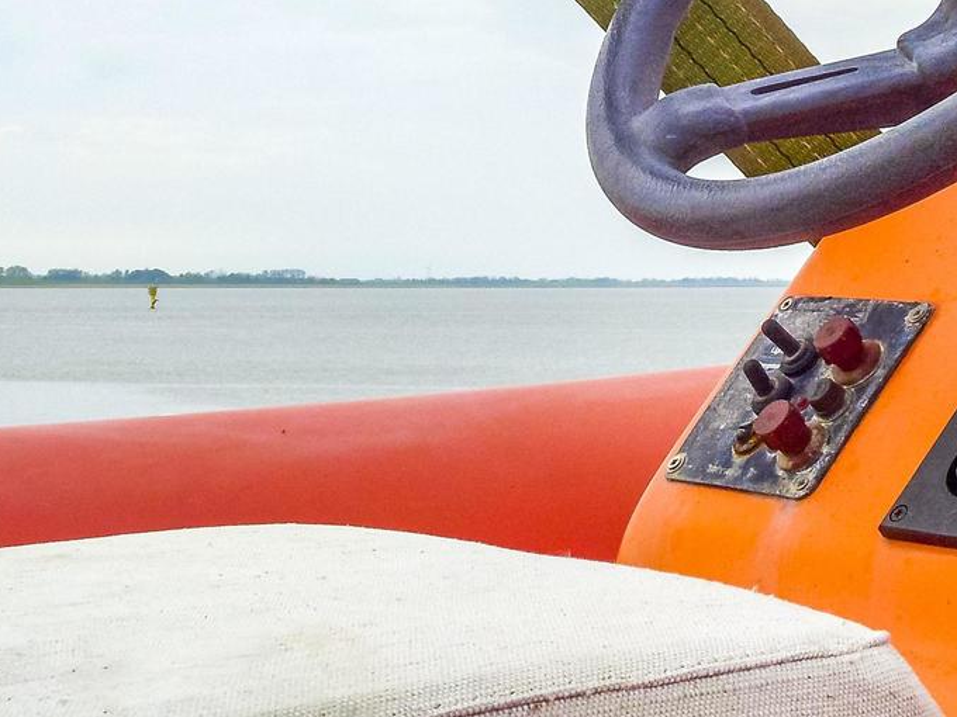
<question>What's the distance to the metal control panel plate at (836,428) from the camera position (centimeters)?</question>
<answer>That's 117.0 cm.</answer>
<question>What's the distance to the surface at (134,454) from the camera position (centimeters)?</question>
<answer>That's 139.8 cm.</answer>
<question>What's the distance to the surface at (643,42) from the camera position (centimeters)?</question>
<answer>That's 121.0 cm.</answer>
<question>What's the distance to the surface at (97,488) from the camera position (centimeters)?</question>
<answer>That's 137.5 cm.</answer>
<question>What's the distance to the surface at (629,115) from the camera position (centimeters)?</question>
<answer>That's 116.2 cm.</answer>
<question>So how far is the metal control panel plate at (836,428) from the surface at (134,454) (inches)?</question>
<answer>Around 16.3 in.</answer>
